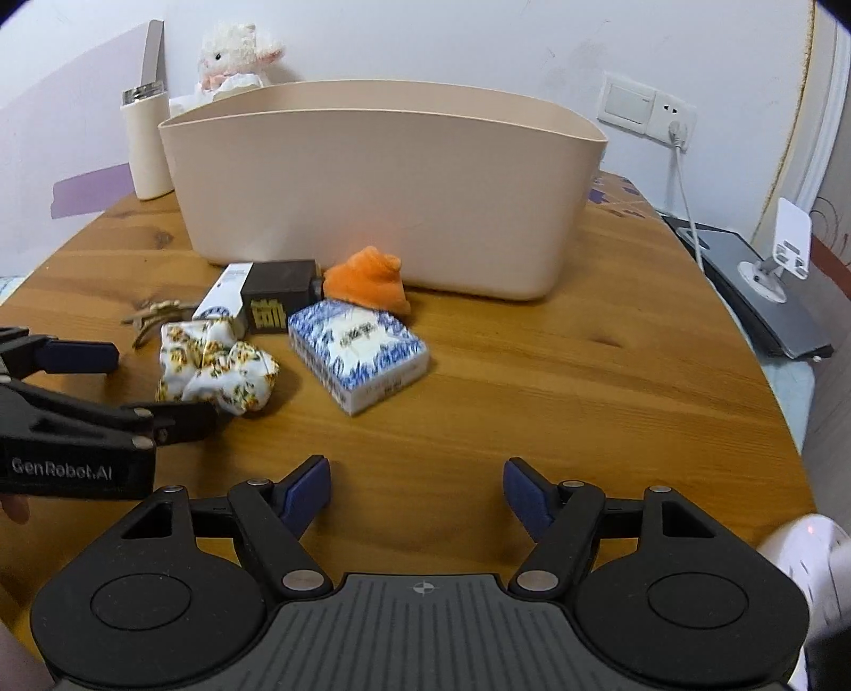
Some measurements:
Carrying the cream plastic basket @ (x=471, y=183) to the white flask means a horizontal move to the left in the frame.
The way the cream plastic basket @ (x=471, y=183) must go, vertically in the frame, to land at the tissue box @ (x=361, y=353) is down.
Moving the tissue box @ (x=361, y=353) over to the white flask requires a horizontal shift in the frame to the left.
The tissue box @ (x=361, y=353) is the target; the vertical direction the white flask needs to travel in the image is down.
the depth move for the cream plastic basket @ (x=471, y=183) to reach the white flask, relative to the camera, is farther
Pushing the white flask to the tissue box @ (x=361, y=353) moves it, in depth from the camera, closer
